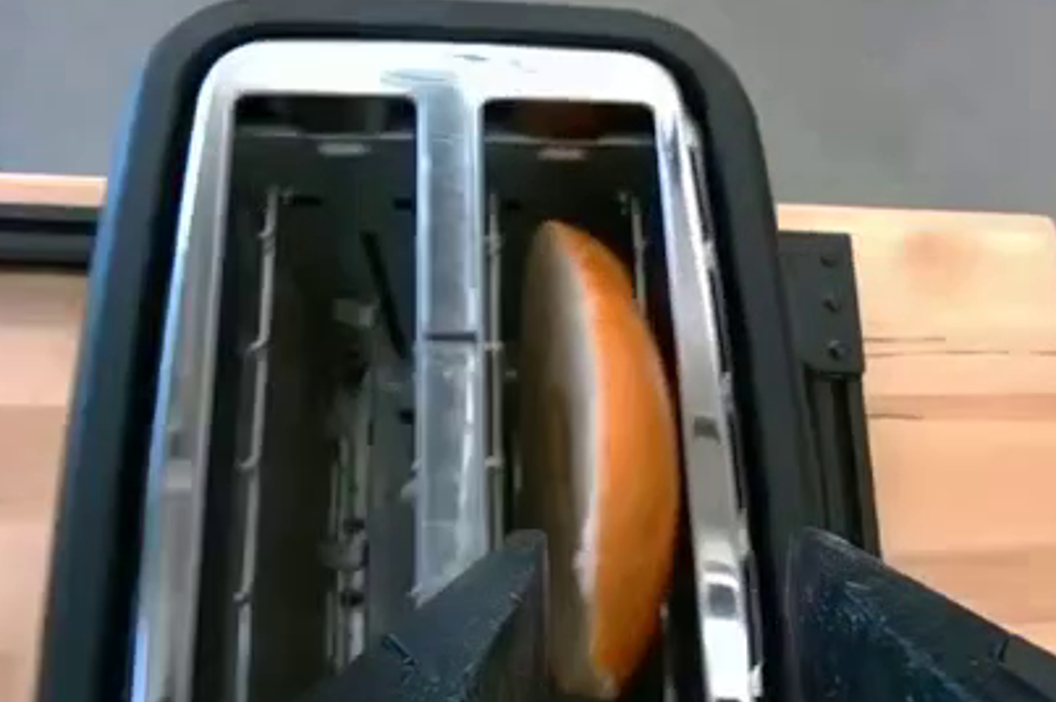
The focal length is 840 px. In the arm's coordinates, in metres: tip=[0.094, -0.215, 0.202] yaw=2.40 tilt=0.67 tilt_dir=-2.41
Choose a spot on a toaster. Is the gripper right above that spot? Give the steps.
Toaster: at (428, 357)
Going straight down, the gripper lands at: (652, 614)
Offset right in the picture ≈ -0.045 m
Offset up in the picture ≈ 0.050 m
Picture right, in the arm's axes = (cos(yaw), sin(yaw)) = (cos(2.40), sin(2.40)) = (-0.737, 0.675)
Picture up, in the arm's axes = (-sin(yaw), cos(yaw)) = (-0.675, -0.737)
Move = offset right · picture right + offset up · picture up = -0.045 · (-0.737, 0.675) + 0.050 · (-0.675, -0.737) = (-0.001, -0.067) m
New position = tip + move = (0.094, -0.215) + (-0.001, -0.067) = (0.093, -0.282) m
Length of the move = √((-0.001)² + (-0.067)²) = 0.067 m
Lined up (within 0.02 m)? 0.067 ≥ 0.02, so no
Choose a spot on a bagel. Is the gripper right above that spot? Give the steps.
Bagel: at (609, 488)
Going straight down, the gripper lands at: (652, 614)
Offset right in the picture ≈ -0.009 m
Offset up in the picture ≈ 0.023 m
Picture right, in the arm's axes = (cos(yaw), sin(yaw)) = (cos(2.40), sin(2.40)) = (-0.737, 0.675)
Picture up, in the arm's axes = (-sin(yaw), cos(yaw)) = (-0.675, -0.737)
Move = offset right · picture right + offset up · picture up = -0.009 · (-0.737, 0.675) + 0.023 · (-0.675, -0.737) = (-0.009, -0.023) m
New position = tip + move = (0.094, -0.215) + (-0.009, -0.023) = (0.085, -0.238) m
Length of the move = √((-0.009)² + (-0.023)²) = 0.025 m
Lined up (within 0.02 m)? 0.025 ≥ 0.02, so no
